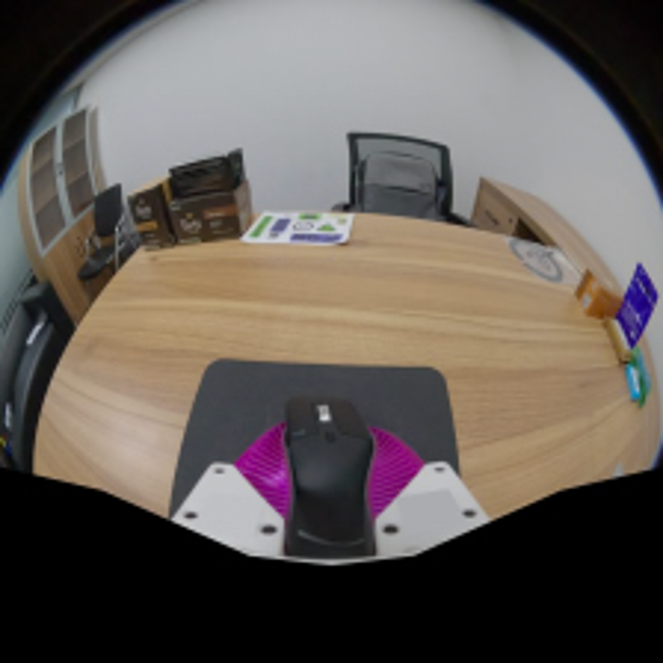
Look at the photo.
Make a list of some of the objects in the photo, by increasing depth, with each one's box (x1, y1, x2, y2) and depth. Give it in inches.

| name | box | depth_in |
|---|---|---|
| black mouse pad | [169, 361, 459, 515] | 9.3 |
| brown cardboard box | [127, 178, 175, 249] | 14.5 |
| brown cardboard box | [169, 181, 252, 243] | 16.3 |
| white sticker sheet | [243, 210, 355, 246] | 18.6 |
| black mesh office chair | [334, 133, 471, 225] | 30.3 |

